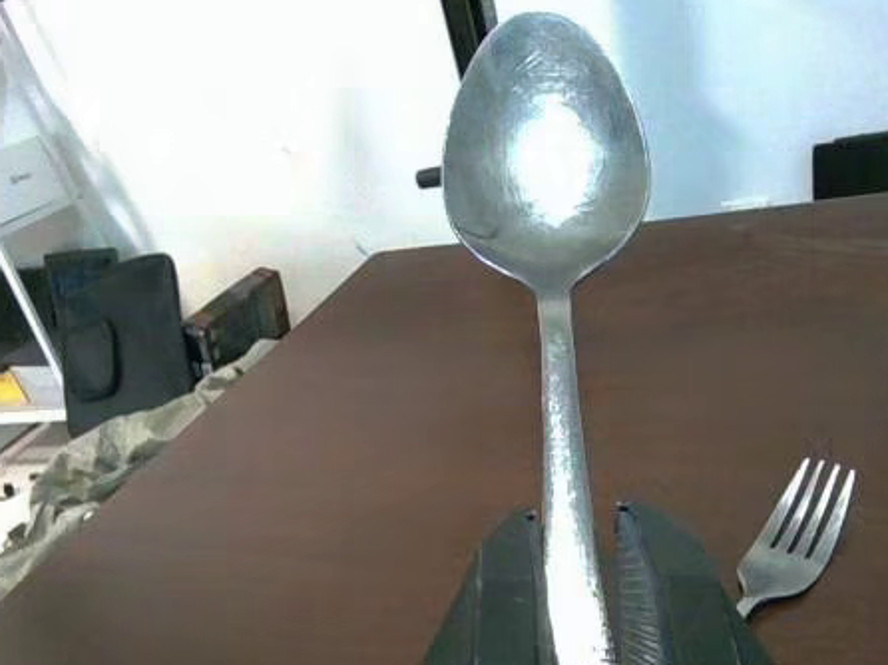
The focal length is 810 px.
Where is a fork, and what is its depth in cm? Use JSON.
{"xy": [789, 556], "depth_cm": 24.1}
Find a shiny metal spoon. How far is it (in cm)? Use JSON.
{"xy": [546, 168], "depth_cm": 14.2}
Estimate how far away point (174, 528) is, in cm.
35.3
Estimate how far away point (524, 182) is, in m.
0.144
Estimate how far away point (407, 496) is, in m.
0.326
